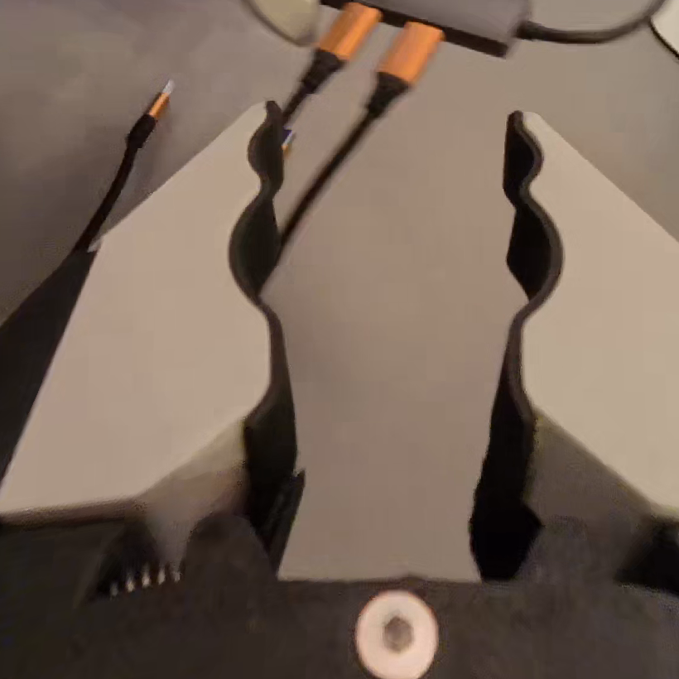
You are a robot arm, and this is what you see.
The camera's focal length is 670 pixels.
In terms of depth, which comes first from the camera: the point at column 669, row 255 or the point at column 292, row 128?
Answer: the point at column 669, row 255
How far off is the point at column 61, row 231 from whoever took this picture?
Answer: 10.8 in.
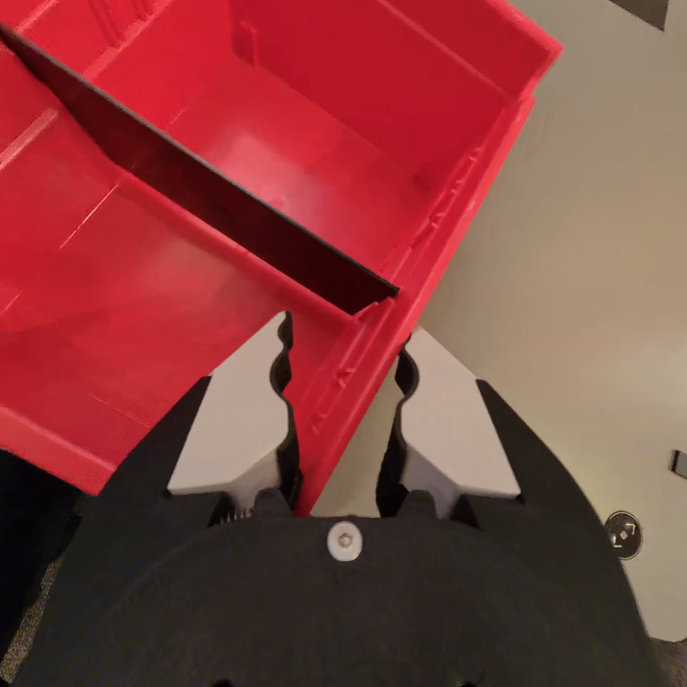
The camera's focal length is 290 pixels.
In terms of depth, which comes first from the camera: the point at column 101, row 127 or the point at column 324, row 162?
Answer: the point at column 101, row 127
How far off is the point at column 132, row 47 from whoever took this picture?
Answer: 6.2 in.
